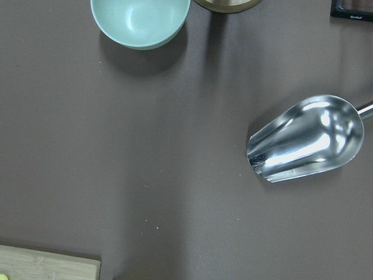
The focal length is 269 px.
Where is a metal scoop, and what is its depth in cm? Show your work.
Location: (306, 140)
Edges: (303, 100), (320, 172)
Span in the image = sqrt((320 - 303)^2 + (172 - 100)^2) = 74 px
Real span: about 10.0 cm
Distance from the camera = focal length * real span / span in the image = 269 * 10.0 / 74 = 36.4 cm
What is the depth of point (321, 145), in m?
0.360
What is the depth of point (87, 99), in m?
0.410
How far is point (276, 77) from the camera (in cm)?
39.5
